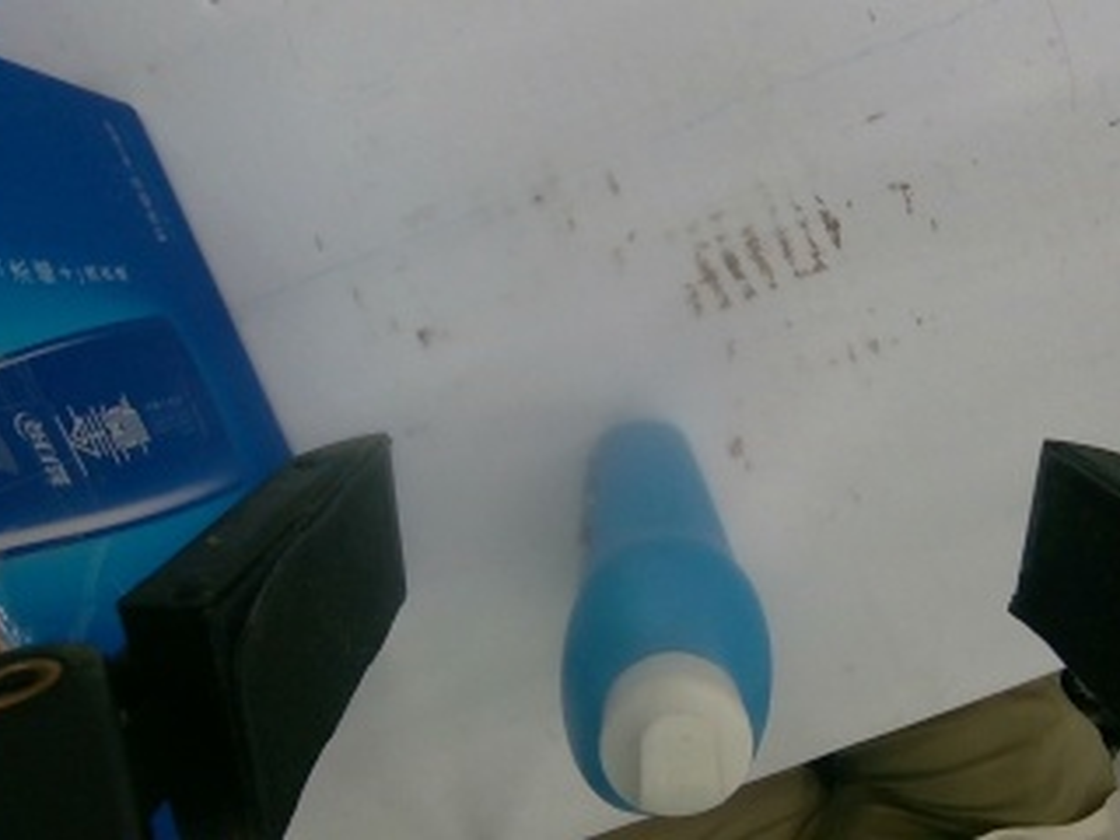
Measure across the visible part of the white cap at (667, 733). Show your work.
Physical size ≈ 3.1 cm
Opposite edges: (603, 733), (750, 733)
Size in pixels = 750 − 603 = 147 px
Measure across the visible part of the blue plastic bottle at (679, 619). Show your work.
Physical size ≈ 4.6 cm
Opposite edges: (572, 619), (761, 619)
Size in pixels = 761 − 572 = 189 px
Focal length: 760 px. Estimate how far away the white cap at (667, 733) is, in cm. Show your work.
Depth = focal length × physical size / size in pixels = 760 × 3.1 / 147 = 16.0 cm
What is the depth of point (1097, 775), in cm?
49.9
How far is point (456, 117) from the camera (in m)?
0.313
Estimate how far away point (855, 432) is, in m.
0.343
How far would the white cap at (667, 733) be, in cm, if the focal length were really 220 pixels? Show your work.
Depth = focal length × physical size / size in pixels = 220 × 3.1 / 147 = 4.6 cm
